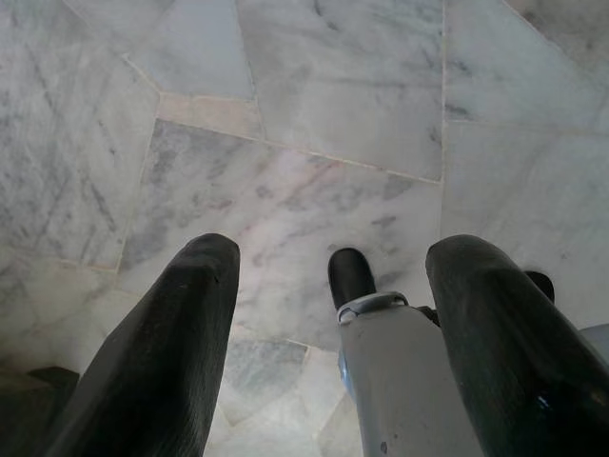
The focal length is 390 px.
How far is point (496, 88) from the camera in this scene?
2.016 ft

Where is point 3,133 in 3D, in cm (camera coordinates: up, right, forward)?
(17.7, -55.0, 69.3)

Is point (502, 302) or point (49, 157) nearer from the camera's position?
point (502, 302)

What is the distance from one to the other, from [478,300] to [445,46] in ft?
2.157

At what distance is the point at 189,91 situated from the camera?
0.659 m

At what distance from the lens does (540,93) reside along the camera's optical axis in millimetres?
611

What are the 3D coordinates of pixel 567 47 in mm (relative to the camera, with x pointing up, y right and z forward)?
(293, 413, 608)

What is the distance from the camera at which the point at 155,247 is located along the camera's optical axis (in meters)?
0.667

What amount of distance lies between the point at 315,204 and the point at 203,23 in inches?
14.43

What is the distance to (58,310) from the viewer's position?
2.251ft

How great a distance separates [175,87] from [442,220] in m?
0.504

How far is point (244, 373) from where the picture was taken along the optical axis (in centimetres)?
65.1

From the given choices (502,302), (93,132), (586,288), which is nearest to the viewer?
(502,302)

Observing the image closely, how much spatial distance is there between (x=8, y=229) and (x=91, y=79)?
0.311 meters

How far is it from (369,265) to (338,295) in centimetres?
7.8

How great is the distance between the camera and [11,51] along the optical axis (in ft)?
2.264

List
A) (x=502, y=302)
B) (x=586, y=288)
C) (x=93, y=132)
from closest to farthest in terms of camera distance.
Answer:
(x=502, y=302)
(x=586, y=288)
(x=93, y=132)

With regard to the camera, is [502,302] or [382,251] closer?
[502,302]

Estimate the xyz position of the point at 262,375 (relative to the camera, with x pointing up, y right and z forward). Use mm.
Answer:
(-243, -76, 648)

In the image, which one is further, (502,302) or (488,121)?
(488,121)

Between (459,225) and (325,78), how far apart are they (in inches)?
12.78

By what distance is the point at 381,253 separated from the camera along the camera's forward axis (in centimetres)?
63.2

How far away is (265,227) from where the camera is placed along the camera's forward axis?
648mm
